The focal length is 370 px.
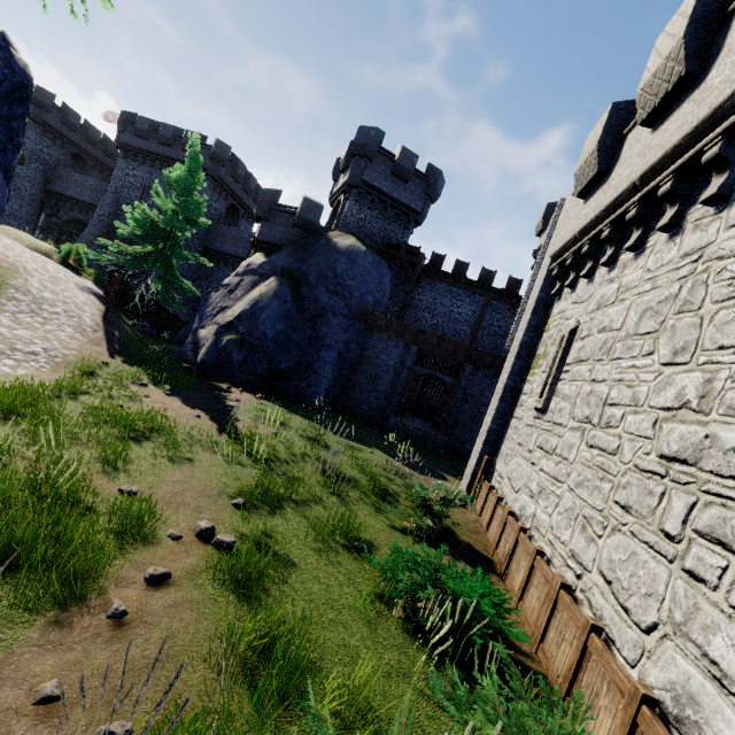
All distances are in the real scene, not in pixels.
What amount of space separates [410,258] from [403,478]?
16.4m

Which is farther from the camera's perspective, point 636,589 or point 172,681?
point 636,589

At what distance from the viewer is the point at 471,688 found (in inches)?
171

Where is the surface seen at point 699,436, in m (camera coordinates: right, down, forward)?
(3.82, 0.80, 4.22)

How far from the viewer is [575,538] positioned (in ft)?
19.3

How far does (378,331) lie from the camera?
20516mm

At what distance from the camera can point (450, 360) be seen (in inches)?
787

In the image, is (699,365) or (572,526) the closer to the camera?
(699,365)

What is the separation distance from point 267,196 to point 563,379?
22.1 meters

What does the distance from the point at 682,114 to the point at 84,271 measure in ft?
92.4

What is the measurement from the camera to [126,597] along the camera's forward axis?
153 inches

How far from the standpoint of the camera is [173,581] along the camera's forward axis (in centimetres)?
433

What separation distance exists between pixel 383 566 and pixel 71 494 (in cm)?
464

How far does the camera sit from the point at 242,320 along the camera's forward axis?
18.3 m

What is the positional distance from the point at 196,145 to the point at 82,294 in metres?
10.7

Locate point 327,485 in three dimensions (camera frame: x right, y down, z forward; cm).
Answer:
(-95, 281, 878)

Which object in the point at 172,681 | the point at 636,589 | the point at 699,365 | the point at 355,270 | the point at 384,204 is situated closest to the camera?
the point at 172,681

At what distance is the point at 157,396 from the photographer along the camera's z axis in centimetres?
1135

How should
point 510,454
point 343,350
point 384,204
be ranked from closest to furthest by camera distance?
point 510,454 → point 343,350 → point 384,204

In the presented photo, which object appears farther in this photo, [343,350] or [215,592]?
[343,350]

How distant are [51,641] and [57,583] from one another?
19.4 inches

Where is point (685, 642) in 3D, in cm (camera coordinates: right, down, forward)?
(305, 264, 353)

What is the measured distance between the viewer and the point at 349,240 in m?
22.5
